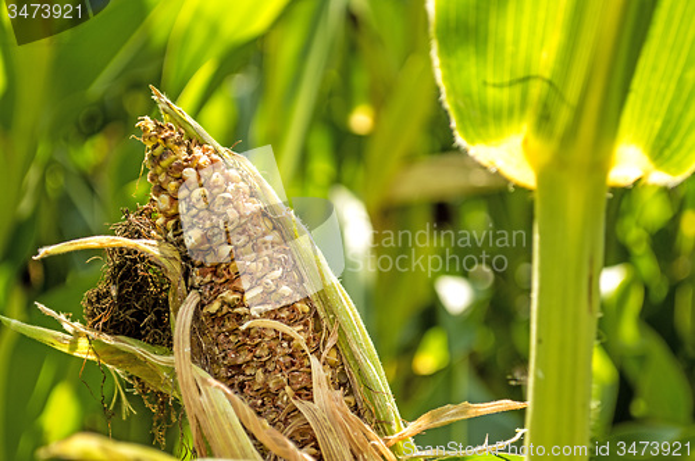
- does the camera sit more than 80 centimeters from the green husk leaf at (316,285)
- no
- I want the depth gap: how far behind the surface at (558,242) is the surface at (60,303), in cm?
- around 16.5 centimeters
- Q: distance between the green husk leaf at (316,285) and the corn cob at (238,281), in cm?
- around 3.3 centimeters
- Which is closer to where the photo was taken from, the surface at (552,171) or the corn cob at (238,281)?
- the corn cob at (238,281)
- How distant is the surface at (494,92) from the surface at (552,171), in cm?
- around 4.4 centimeters
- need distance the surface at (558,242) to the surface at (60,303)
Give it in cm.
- around 31.0 centimeters
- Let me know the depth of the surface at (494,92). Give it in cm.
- around 48.7 centimeters
